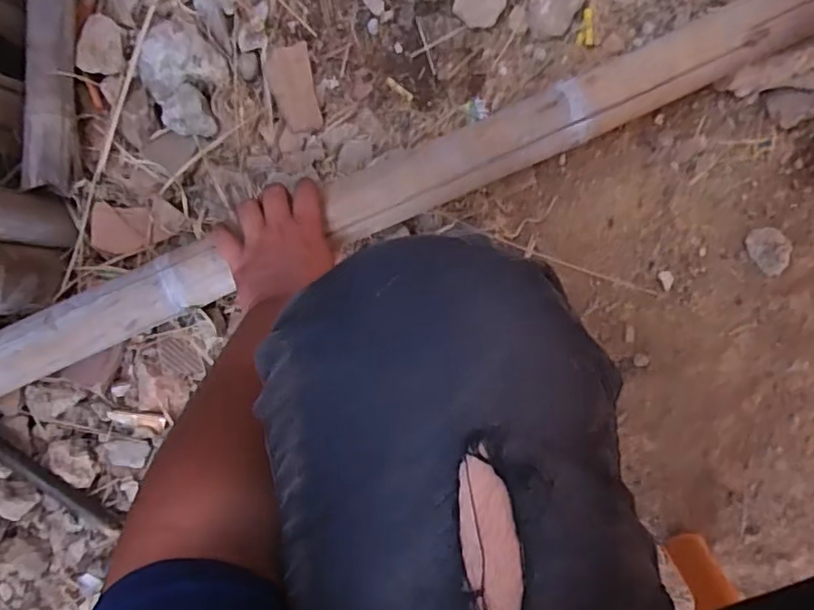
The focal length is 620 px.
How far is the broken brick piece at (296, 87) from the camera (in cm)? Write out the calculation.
Opposite edges: (283, 46), (301, 133)
Real size ≈ 9.6 cm
Apparent size = √((301 − 283)² + (133 − 46)²) = 89 px
Depth = focal length × real size / apparent size = 620 × 9.6 / 89 = 66.9 cm
